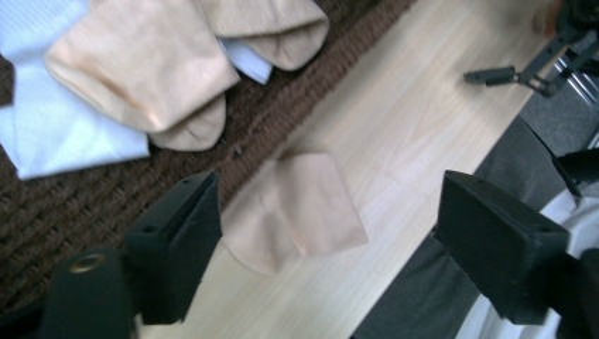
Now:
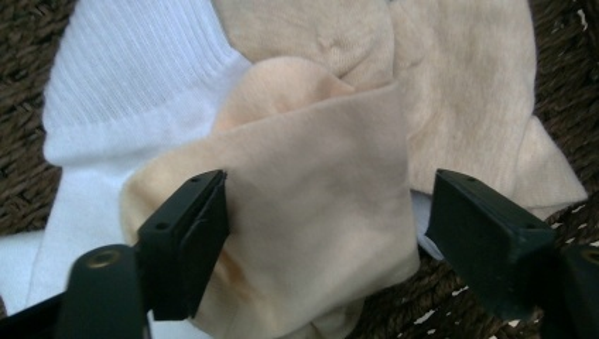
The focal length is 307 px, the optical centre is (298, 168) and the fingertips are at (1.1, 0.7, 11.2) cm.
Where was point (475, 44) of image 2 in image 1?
out of view
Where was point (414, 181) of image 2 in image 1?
[222, 31]
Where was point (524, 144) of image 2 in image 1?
out of view
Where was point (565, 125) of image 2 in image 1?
out of view
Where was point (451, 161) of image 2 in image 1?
[239, 14]
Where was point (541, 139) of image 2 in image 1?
out of view
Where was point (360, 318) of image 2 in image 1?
[225, 129]
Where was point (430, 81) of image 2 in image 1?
out of view
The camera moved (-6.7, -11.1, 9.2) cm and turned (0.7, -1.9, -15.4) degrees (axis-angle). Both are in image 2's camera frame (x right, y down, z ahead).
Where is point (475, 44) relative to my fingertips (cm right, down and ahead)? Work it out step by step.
Same point in image 1: out of view, so can't triangulate
Depth by eye ≈ 11.9 cm
Right of the camera ≈ 7.0 cm
Down from the camera ≈ -4.9 cm
From the fingertips = (right, down, depth) - fingertips = (7.0, -4.9, 11.9) - (1.1, 0.7, 11.2) = (5.9, -5.6, 0.7) cm
Would closing now pinch that exact spot? no
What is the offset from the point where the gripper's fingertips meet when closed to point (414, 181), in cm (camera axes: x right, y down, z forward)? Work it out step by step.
Same point in image 1: (222, 31)
Lens distortion: small
With the camera's turn undone = (222, 31) rotated by (-0.7, 1.9, 15.4) degrees = (271, 22)
Parallax in y = 22 - 181 = -159 px
Pixels from centre = 22 - 168 = -146 px
Depth = (focal length · move down - pixels from centre · move ahead) / parallax = (307 · (-11.1) - (-146) · 9.2) / (-159) = (-3407.7 - (-1343.2)) / (-159) = -2064.5 / (-159) = 13.0 cm
Right of the camera = (x - centre x) · depth / focal length = (414 - 298) · 13.0 / 307 = 4.9 cm
Down from the camera = (y - centre y) · depth / focal length = (181 - 168) · 13.0 / 307 = 0.6 cm
From the fingertips = (right, down, depth) - fingertips = (4.9, 0.6, 13.0) - (1.1, 0.7, 11.2) = (3.8, -0.1, 1.8) cm
Would closing now pinch that exact spot? no
